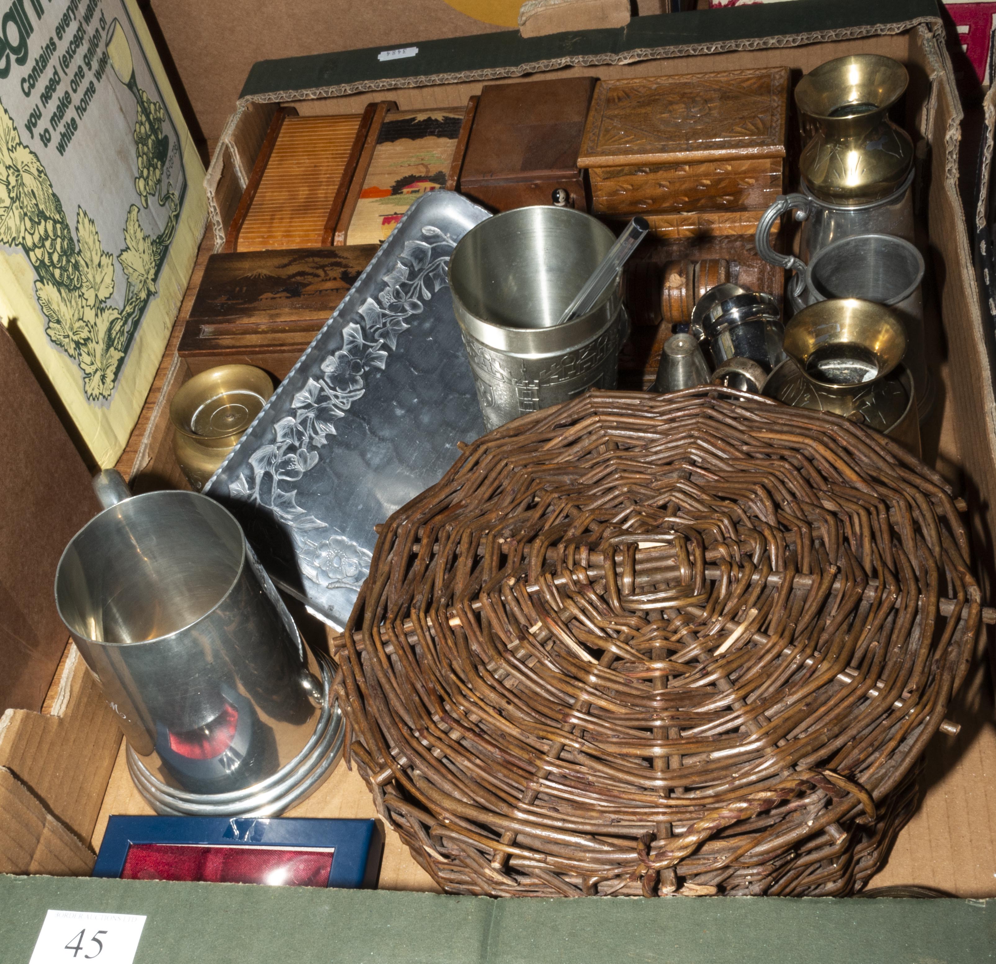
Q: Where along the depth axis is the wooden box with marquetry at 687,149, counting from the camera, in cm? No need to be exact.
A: 80 cm
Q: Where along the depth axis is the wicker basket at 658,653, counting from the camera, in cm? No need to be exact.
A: 56 cm
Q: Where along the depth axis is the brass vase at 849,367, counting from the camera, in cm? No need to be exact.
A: 68 cm
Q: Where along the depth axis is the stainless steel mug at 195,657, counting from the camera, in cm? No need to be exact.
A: 61 cm
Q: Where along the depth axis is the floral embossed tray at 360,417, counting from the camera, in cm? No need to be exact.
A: 77 cm
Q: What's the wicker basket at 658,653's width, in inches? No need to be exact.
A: 9 in
